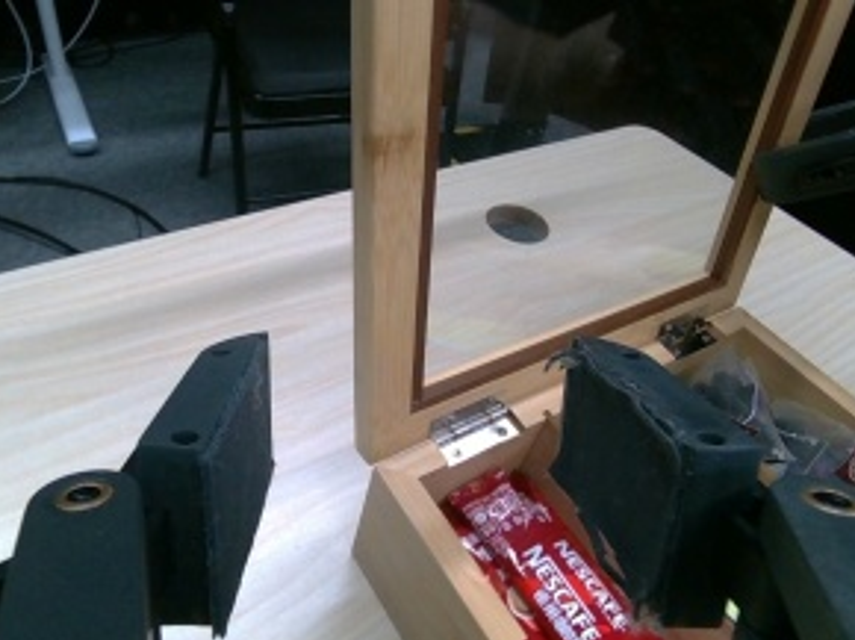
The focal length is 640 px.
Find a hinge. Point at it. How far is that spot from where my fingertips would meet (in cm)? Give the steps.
Where the fingertips would meet: pixel (420, 396), depth ≈ 11.4 cm
Hinge: pixel (476, 426), depth ≈ 25.9 cm
Forward = object depth - fingertip depth = 25.9 - 11.4 = 14.5 cm
Right of the fingertips ≈ 3.5 cm
Down from the fingertips ≈ 2.2 cm
Total distance = sqrt(forward^2 + right^2 + down^2) = sqrt(14.5^2 + 3.5^2 + 2.2^2) = 15.1 cm
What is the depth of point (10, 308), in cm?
36.9
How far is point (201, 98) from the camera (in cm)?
183.1
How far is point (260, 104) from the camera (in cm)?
108.3
